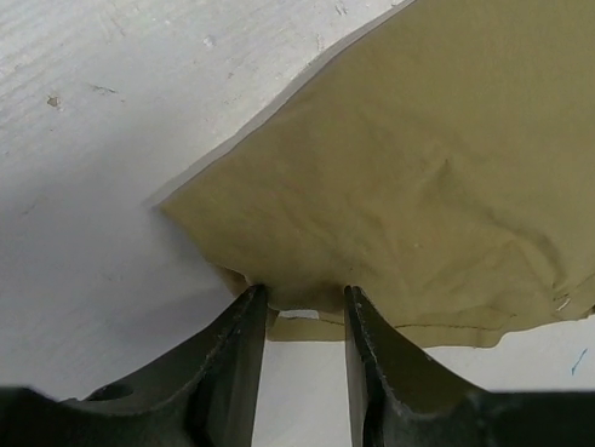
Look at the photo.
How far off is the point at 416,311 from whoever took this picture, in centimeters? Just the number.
19.0
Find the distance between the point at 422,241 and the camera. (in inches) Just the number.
7.0
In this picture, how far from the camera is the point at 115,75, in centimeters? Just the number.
12.9
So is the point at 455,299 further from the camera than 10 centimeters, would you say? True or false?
true
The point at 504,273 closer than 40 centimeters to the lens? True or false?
true
